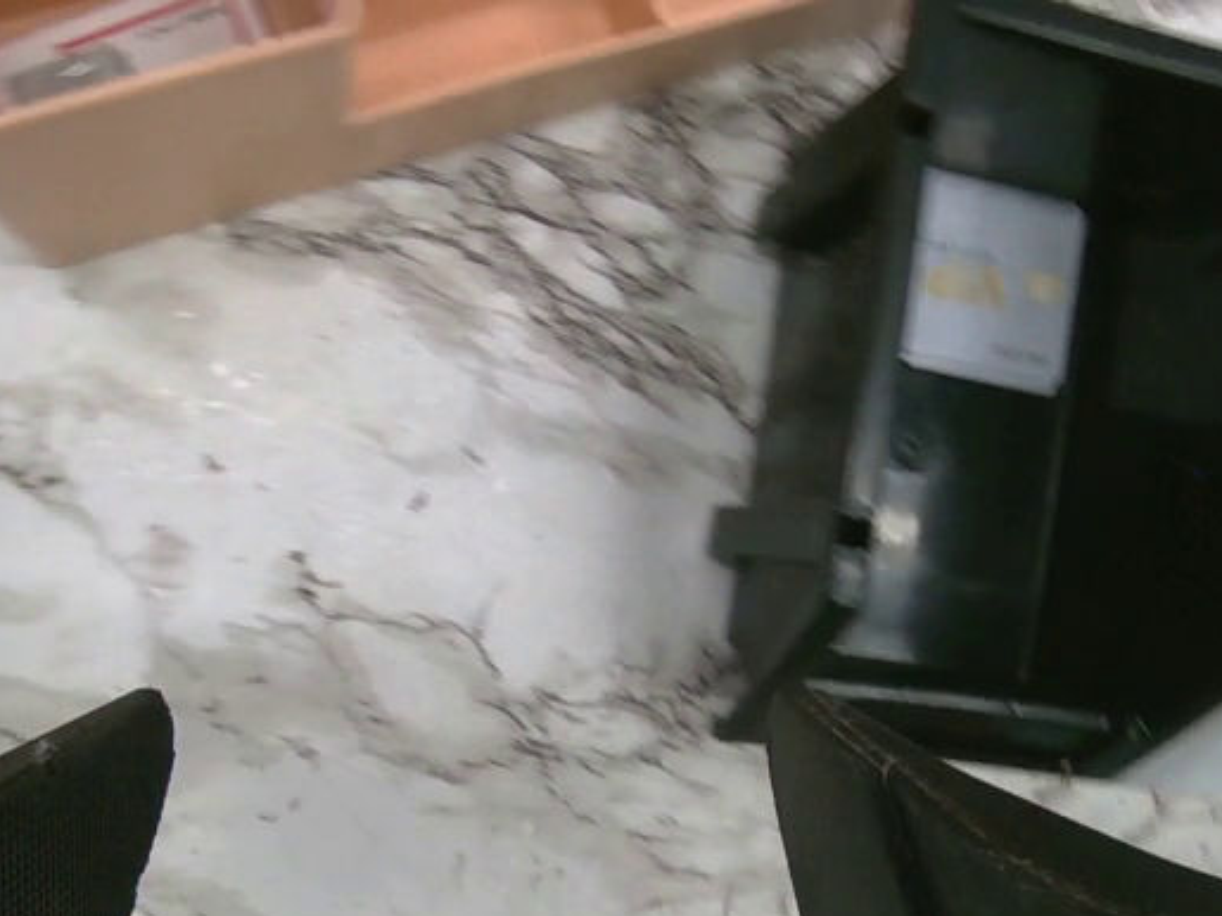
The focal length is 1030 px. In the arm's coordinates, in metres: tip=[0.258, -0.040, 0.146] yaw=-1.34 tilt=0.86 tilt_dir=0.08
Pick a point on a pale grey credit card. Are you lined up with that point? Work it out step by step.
Pale grey credit card: at (988, 319)
Spot straight below the gripper: (401, 637)
Offset right in the image ≈ 0.174 m
Offset up in the image ≈ 0.093 m
Image right, in the arm's axes = (cos(yaw), sin(yaw)) = (cos(-1.34), sin(-1.34)) = (0.229, -0.973)
Image up, in the arm's axes = (-sin(yaw), cos(yaw)) = (0.973, 0.229)
Move = offset right × image right + offset up × image up = 0.174 × (0.229, -0.973) + 0.093 × (0.973, 0.229) = (0.130, -0.148) m
Goal = tip + move = (0.258, -0.040) + (0.130, -0.148) = (0.388, -0.188) m
Distance to move = √(0.130² + (-0.148)²) = 0.197 m
Lined up (within 0.02 m)? 0.197 ≥ 0.02, so no
